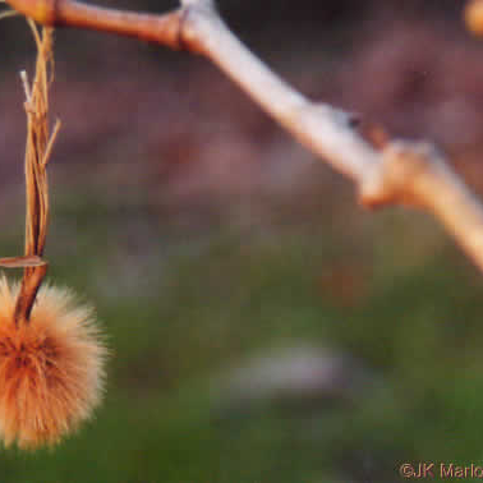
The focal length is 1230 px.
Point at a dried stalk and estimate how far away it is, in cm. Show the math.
Position in the image: (36, 176)
Edge pixels: (26, 322), (44, 28)
Size in pixels = √((44 - 26)² + (322 - 28)²) = 295 px
Physical size ≈ 4.9 cm
Depth = focal length × physical size / size in pixels = 1230 × 4.9 / 295 = 20.4 cm
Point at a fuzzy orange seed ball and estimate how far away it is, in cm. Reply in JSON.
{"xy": [24, 363], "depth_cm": 21.4}
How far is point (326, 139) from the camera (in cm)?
16.0
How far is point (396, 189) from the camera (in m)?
0.146
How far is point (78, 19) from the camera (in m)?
0.184
